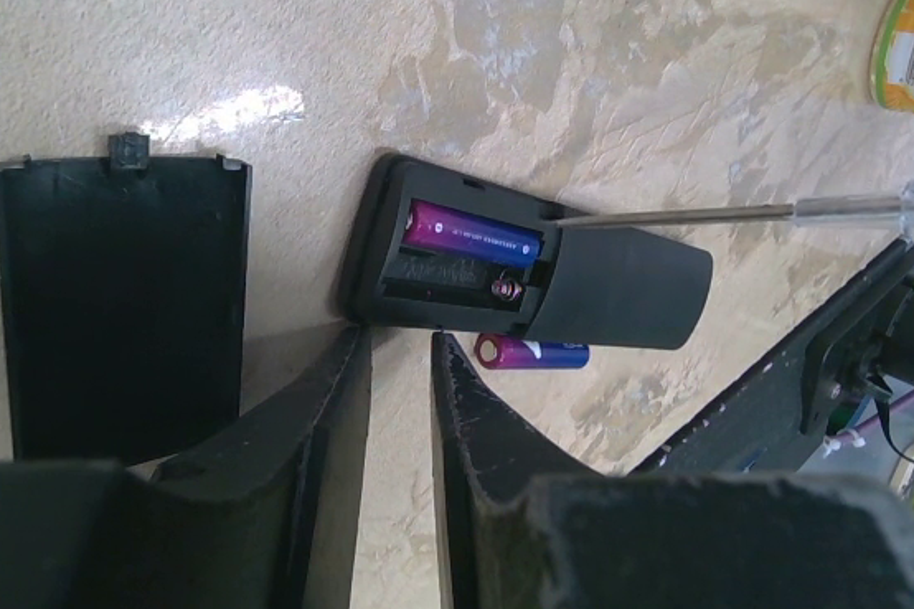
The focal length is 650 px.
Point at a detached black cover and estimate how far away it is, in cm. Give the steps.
Pixel: (124, 243)
Opposite edges: (2, 298), (243, 298)
Apparent span = 243 - 2 = 241 px
Physical span ~ 3.9 cm
Distance from the camera = focal length * physical span / apparent span = 650 * 3.9 / 241 = 10.5 cm
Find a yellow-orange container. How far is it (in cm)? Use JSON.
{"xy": [913, 45], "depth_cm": 27.1}
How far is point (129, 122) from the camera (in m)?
0.104
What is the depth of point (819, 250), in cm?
33.2
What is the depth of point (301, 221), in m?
0.131
